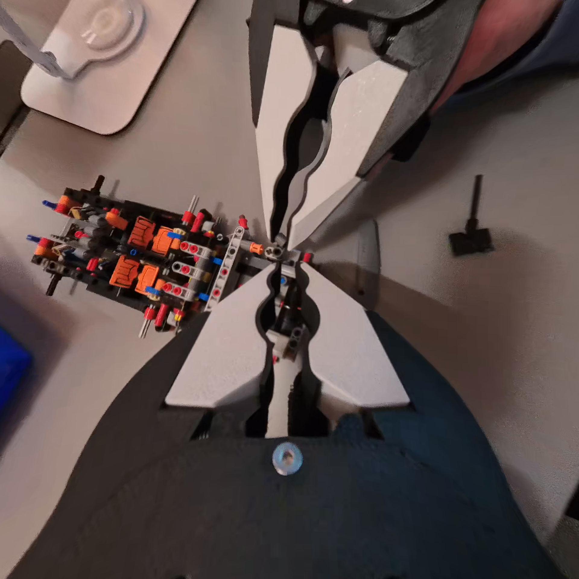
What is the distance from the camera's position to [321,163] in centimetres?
12.2

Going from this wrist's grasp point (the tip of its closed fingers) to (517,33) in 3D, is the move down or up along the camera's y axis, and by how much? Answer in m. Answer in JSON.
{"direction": "up", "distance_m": 0.103}

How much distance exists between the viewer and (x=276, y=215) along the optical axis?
0.495 ft

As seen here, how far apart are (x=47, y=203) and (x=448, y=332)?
0.34 metres

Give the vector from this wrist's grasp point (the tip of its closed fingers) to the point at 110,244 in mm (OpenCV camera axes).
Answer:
(-134, -18, 30)

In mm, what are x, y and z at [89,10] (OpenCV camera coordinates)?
(-221, -308, 269)

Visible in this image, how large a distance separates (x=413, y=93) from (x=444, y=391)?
0.11 meters

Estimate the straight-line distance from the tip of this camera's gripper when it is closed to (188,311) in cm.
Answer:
9.5

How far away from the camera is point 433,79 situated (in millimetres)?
91

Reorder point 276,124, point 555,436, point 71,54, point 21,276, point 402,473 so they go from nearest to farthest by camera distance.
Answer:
point 402,473
point 276,124
point 555,436
point 21,276
point 71,54

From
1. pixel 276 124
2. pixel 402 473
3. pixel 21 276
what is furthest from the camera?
pixel 21 276

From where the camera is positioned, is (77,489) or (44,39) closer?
(77,489)

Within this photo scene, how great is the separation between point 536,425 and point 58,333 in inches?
14.90

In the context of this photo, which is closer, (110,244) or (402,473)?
(402,473)

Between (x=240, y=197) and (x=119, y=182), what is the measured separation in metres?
0.13

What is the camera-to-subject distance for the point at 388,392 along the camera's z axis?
66mm

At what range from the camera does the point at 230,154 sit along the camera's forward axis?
0.22 metres

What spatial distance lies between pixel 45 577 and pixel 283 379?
15.2 cm

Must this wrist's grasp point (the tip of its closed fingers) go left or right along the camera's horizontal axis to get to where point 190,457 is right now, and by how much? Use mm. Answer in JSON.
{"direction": "left", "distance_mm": 20}

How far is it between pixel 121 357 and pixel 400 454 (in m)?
0.23

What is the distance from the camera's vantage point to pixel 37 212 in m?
0.25

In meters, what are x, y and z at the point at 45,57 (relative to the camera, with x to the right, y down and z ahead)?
(-0.243, -0.231, 0.243)

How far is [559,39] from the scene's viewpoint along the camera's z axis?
0.428 feet

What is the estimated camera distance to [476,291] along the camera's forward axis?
0.551 feet

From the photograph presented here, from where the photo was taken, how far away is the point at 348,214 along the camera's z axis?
193 mm

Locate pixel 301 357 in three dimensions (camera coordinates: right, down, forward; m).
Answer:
(0.009, 0.051, 0.183)
